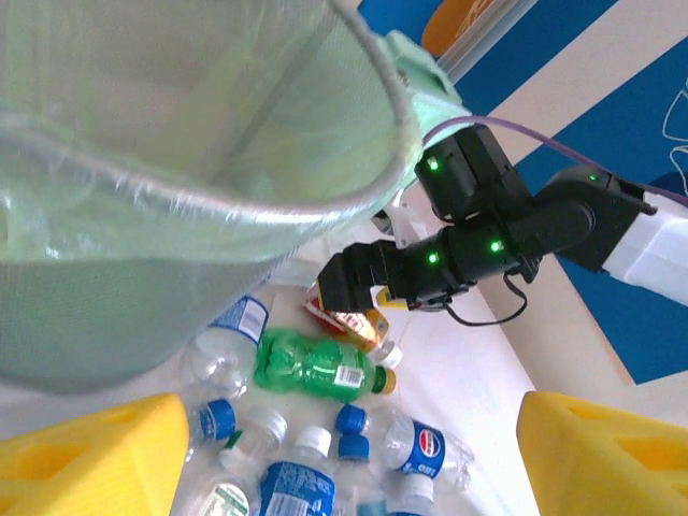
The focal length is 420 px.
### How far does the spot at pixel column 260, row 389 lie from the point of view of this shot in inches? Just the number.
16.4

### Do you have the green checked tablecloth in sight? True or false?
false

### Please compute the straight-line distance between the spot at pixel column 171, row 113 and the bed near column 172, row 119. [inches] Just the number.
not found

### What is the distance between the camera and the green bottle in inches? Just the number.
15.9

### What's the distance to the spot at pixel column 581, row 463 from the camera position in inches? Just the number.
2.7

